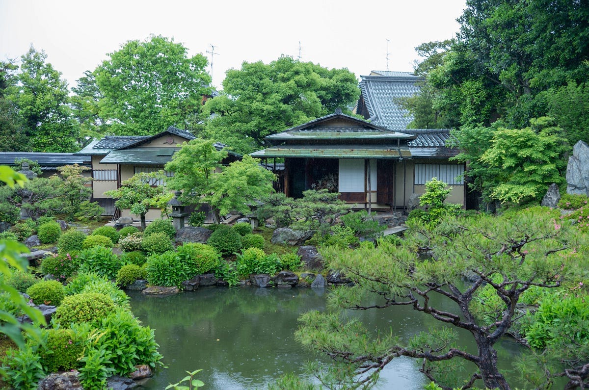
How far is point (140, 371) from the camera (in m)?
6.898
